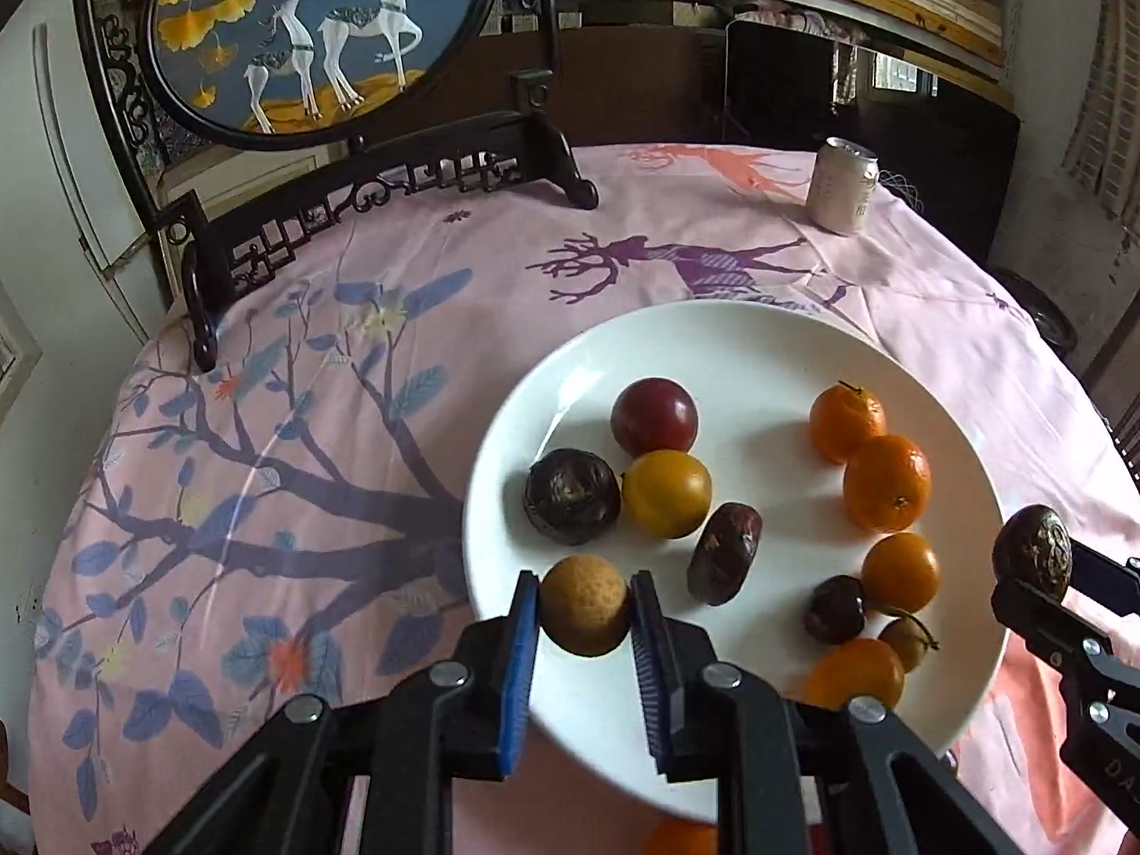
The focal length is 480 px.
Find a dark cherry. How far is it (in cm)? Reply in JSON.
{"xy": [653, 414], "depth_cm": 20.4}
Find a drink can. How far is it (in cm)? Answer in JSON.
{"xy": [846, 173], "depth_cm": 33.8}
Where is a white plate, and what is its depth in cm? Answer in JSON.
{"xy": [754, 365], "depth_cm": 25.6}
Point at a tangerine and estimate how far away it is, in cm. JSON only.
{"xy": [889, 471], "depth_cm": 17.8}
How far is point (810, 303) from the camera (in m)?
0.30
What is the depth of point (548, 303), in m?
0.30
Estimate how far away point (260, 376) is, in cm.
29.1
